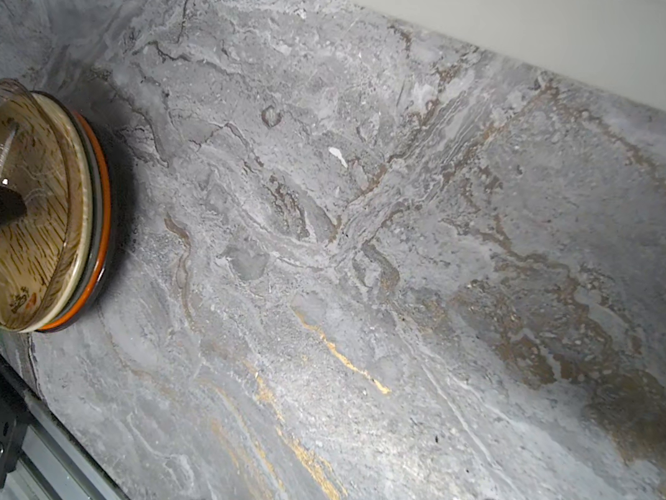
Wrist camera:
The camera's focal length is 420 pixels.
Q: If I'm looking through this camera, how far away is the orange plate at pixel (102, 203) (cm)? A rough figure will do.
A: 27 centimetres.
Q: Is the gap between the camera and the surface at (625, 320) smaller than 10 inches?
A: Yes.
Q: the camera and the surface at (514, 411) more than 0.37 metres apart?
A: No.
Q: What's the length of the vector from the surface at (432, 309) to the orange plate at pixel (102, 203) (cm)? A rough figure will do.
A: 21 centimetres.
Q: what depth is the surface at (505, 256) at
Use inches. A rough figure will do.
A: 7 inches.
